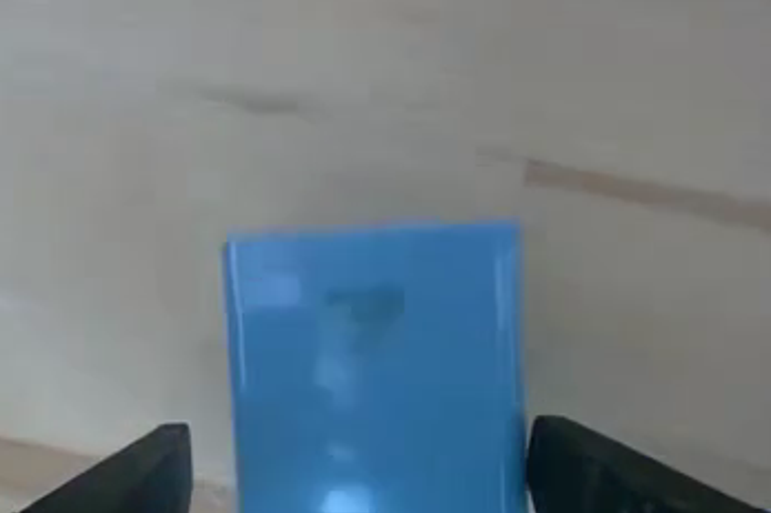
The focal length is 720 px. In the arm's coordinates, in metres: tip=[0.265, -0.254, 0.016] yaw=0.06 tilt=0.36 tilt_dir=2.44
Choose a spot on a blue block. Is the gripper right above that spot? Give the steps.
Blue block: at (374, 309)
Going straight down, the gripper lands at: (368, 454)
Error right in the picture: about 0.002 m
Error up in the picture: about 0.023 m
Picture right, in the arm's axes = (cos(yaw), sin(yaw)) = (cos(0.06), sin(0.06)) = (0.998, 0.060)
Picture up, in the arm's axes = (-sin(yaw), cos(yaw)) = (-0.060, 0.998)
Move = error right * picture right + error up * picture up = 0.002 * (0.998, 0.060) + 0.023 * (-0.060, 0.998) = (0.001, 0.023) m
Goal = tip + move = (0.265, -0.254) + (0.001, 0.023) = (0.266, -0.231) m
Distance to move = sqrt(0.001^2 + 0.023^2) = 0.023 m
Lined up (within 0.02 m)? 0.023 >= 0.02, so no
